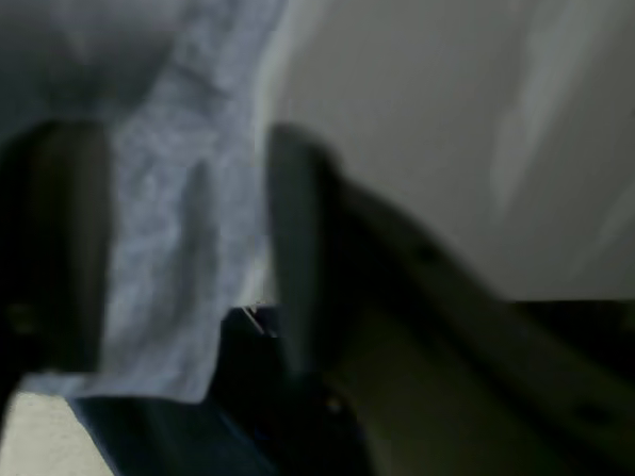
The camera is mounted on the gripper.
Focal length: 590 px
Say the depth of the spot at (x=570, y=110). 35.7cm
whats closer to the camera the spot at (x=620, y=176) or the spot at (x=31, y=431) the spot at (x=620, y=176)
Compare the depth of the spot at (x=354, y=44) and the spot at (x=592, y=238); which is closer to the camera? the spot at (x=354, y=44)
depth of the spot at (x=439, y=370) 7.4cm
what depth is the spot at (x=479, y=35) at 27.4cm
